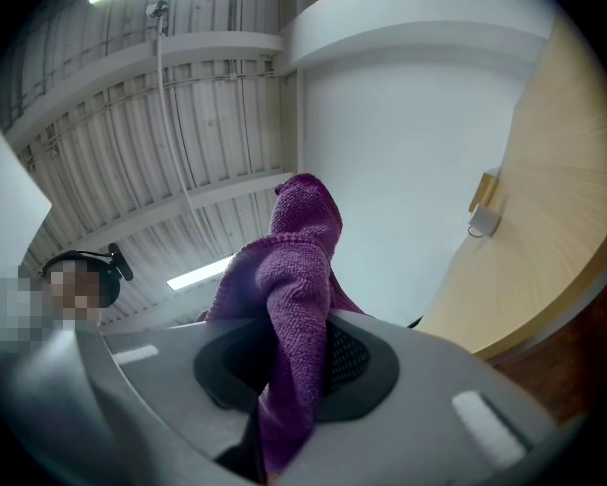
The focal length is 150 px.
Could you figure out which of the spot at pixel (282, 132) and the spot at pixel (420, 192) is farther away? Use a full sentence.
Depth comparison of the spot at pixel (282, 132) and the spot at pixel (420, 192): the farther is the spot at pixel (282, 132).
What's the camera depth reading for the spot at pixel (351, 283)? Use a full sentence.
The camera sees the spot at pixel (351, 283) at a depth of 1.90 meters.
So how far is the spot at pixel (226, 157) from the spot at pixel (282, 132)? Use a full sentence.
The spot at pixel (226, 157) and the spot at pixel (282, 132) are 0.71 meters apart.
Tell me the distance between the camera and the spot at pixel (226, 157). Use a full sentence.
The range from the camera to the spot at pixel (226, 157) is 1.37 meters.
